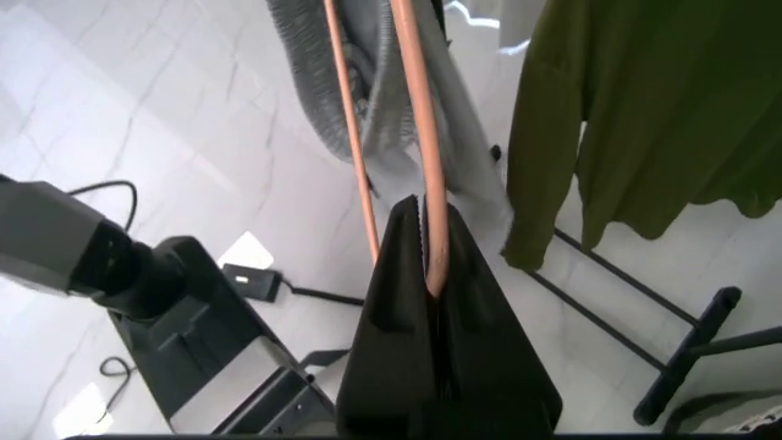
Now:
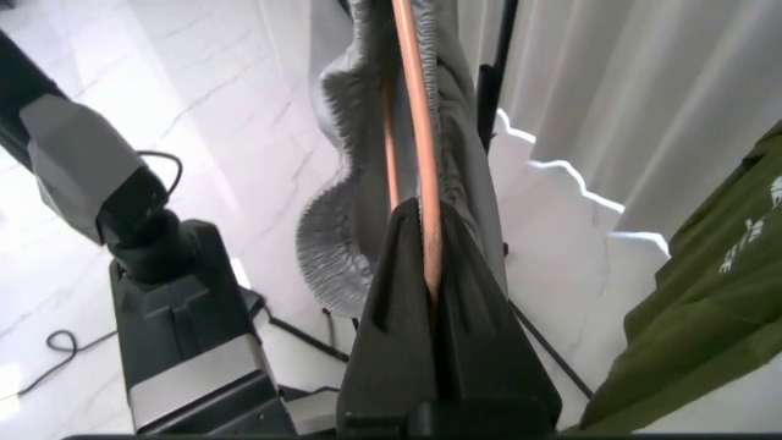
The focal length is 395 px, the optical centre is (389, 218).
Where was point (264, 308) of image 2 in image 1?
[283, 282]
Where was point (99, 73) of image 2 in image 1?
[35, 97]
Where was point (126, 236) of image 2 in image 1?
[104, 285]
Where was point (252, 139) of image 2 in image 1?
[213, 117]
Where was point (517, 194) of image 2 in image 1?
[497, 89]
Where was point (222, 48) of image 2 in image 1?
[148, 27]
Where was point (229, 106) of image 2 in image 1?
[178, 90]
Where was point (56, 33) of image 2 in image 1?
out of view
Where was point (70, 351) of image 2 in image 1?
[124, 373]
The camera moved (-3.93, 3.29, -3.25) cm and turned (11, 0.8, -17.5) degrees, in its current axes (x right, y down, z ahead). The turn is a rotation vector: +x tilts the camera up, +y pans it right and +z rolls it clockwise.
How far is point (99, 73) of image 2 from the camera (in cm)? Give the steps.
In image 1: (35, 97)
Lens distortion: too large to triangulate
Depth by eye ≈ 206.1 cm
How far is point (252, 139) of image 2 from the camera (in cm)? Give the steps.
In image 1: (213, 117)
Lens distortion: small
With the camera's turn undone = (213, 117) rotated by (-11, -0.8, 17.5) degrees = (240, 147)
Parallax in x = 240 - 252 = -12 px
Pixels from centre = 240 - 389 = -149 px
Depth = (focal length * move right - pixels from centre * move ahead) / parallax = (395 * (-3.93) - (-149) * (-3.25)) / (-12) = (-1552.35 - 484.25) / (-12) = -2036.6 / (-12) = 169.7 cm
